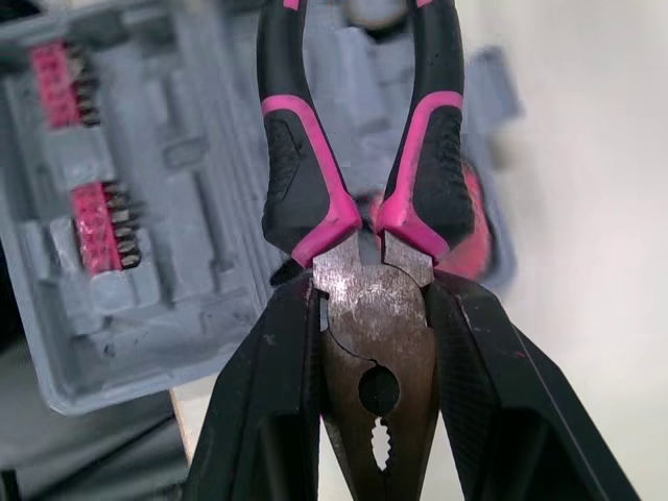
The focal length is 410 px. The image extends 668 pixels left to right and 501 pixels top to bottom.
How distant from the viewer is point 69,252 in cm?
21.0

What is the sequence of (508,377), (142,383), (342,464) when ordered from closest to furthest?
1. (508,377)
2. (342,464)
3. (142,383)

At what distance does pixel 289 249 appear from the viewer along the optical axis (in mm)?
95

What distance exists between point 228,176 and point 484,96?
0.144m

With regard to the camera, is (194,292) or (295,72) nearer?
(295,72)

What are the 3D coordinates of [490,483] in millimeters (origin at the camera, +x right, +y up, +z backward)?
(25, -38, -66)

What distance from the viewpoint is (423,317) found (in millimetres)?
85

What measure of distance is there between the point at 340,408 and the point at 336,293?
2.3cm

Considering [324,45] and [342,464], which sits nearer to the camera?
[342,464]

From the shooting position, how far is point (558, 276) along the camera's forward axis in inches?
8.92

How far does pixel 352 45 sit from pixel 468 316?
0.648 ft

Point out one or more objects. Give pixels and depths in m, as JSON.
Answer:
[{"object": "pliers", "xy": [377, 283], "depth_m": 0.088}]

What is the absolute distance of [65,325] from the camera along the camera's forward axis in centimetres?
20.9

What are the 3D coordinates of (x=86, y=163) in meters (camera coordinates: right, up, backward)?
(-0.128, 0.046, -0.210)

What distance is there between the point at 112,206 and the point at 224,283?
0.228 feet

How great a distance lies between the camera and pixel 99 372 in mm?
209

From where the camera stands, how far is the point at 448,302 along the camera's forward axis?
7.7cm

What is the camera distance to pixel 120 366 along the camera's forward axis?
20.8 centimetres
